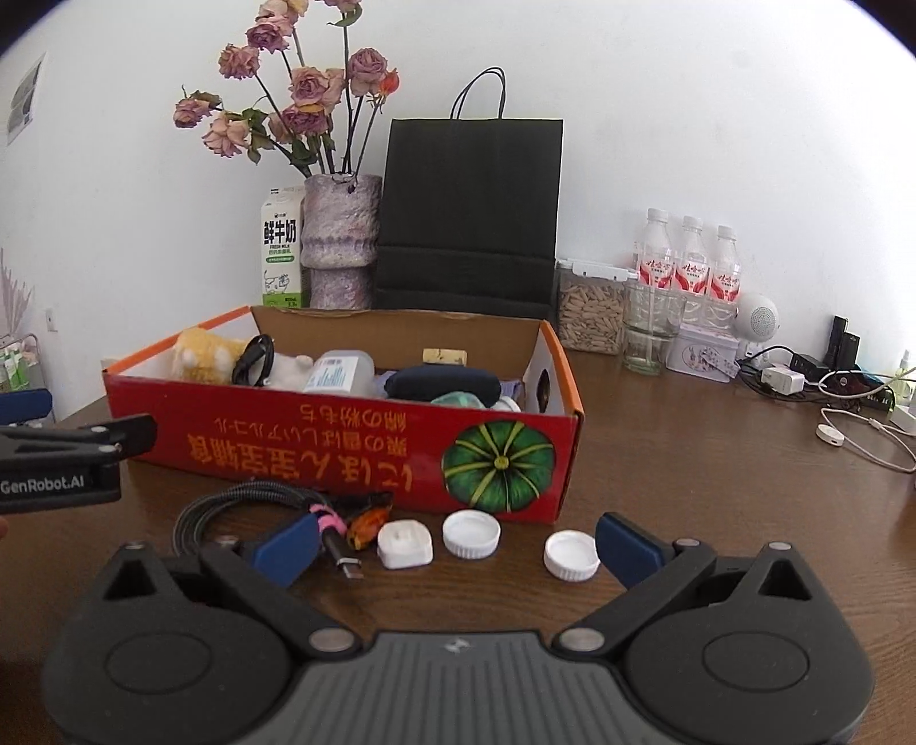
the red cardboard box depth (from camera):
231 mm
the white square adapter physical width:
29 mm
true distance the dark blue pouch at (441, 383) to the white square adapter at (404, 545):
105 mm
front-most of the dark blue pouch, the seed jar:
the dark blue pouch
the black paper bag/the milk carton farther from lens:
the milk carton
